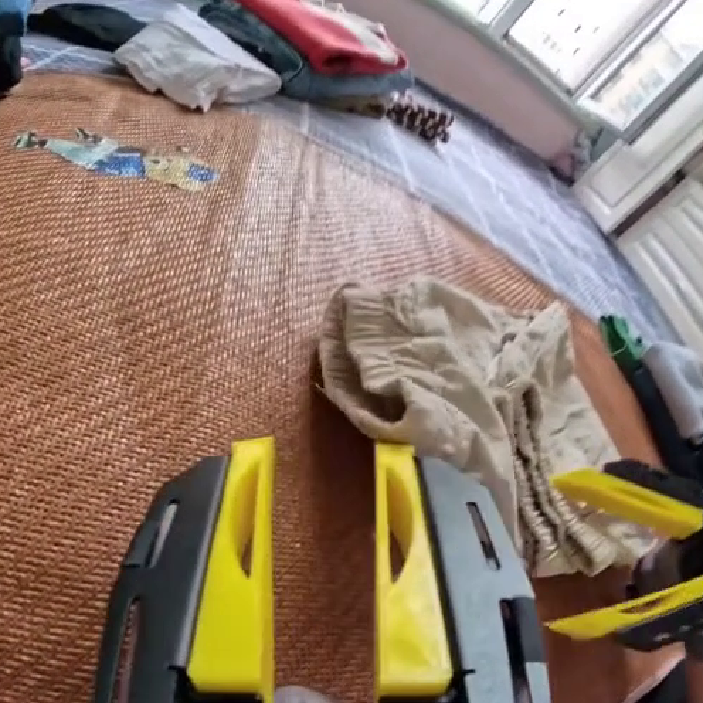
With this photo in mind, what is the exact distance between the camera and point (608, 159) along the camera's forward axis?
198.5 cm

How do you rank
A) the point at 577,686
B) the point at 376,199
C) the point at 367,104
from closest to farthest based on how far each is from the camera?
the point at 577,686 → the point at 376,199 → the point at 367,104

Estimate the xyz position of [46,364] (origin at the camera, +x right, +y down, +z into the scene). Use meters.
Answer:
(-0.166, -0.001, 0.181)

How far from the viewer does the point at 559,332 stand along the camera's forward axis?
1.458ft

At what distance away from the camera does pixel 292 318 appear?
0.311m

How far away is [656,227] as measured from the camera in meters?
1.699

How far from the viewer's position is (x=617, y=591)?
33.7 centimetres

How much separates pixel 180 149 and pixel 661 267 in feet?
6.881

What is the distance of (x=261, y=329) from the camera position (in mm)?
285

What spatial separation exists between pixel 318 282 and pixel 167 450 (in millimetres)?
214

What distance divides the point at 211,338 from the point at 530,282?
0.707 meters

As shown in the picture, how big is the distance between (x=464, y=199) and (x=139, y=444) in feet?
2.910

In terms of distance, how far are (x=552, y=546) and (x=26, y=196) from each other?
0.501m

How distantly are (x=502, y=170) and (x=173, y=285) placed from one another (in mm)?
1623

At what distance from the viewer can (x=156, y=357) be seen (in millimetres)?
223

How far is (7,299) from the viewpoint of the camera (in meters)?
0.186

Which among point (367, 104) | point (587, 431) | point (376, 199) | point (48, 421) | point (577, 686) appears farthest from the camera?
point (367, 104)

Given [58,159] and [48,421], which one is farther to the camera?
[58,159]

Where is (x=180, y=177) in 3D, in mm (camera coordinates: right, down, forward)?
(-163, -179, 363)

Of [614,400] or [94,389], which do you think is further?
[614,400]

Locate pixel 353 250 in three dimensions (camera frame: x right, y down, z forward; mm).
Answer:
(3, -111, 437)

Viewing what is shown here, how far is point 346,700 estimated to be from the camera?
0.497ft
